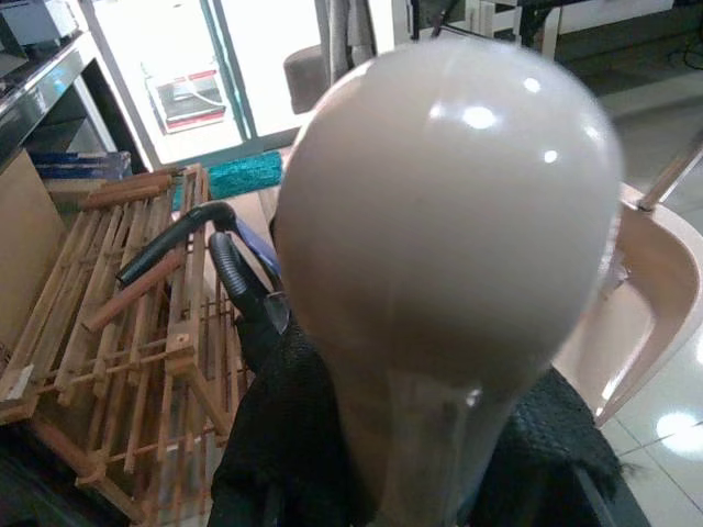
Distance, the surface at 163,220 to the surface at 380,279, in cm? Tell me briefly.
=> Looks like 85.7 centimeters.
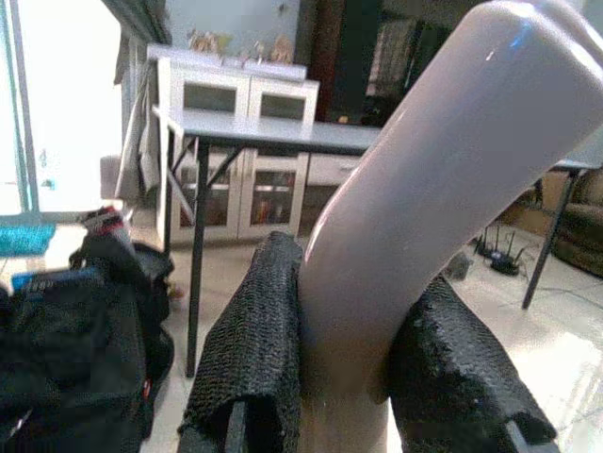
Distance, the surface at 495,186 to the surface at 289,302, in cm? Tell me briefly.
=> Looks like 3.8 centimeters.
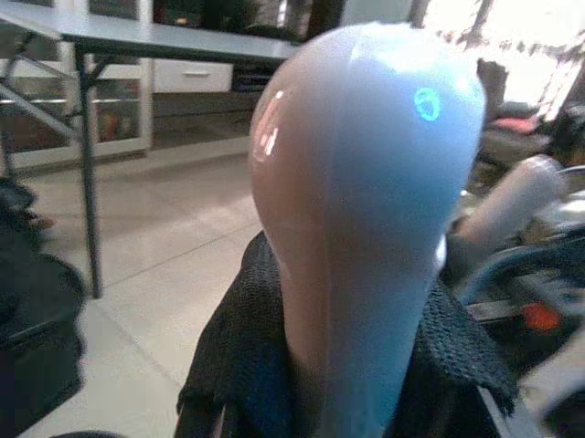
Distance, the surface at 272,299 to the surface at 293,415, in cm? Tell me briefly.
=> Looks like 2.1 centimeters.
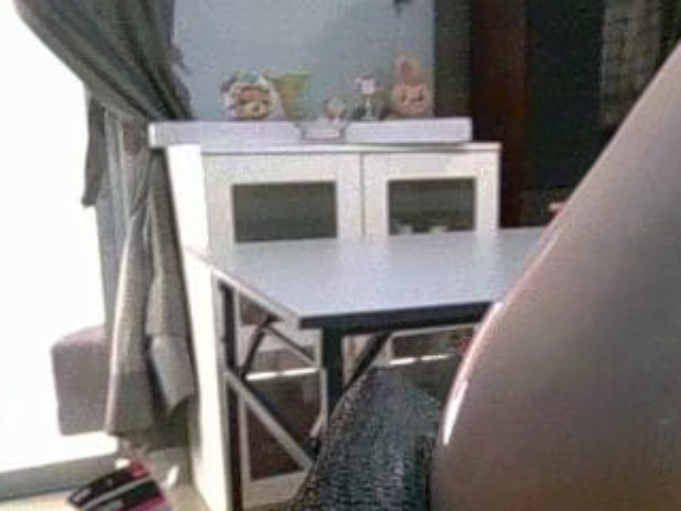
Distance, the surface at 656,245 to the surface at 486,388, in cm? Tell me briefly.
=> Looks like 1.7 centimeters.
